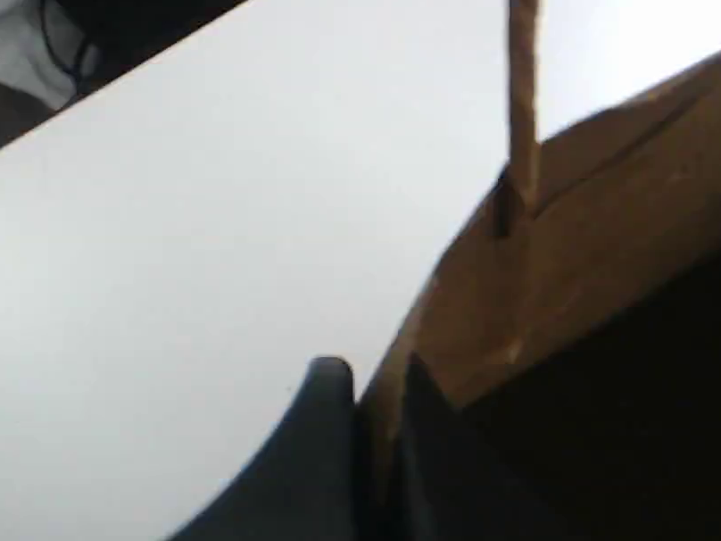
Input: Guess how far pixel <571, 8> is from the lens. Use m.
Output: 0.397 m
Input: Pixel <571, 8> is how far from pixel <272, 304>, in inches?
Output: 8.3 in
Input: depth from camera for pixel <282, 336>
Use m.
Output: 0.340 m
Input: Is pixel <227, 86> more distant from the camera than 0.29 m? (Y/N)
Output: Y
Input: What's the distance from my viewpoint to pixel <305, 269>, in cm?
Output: 35.0 cm
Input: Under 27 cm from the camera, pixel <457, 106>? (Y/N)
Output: N
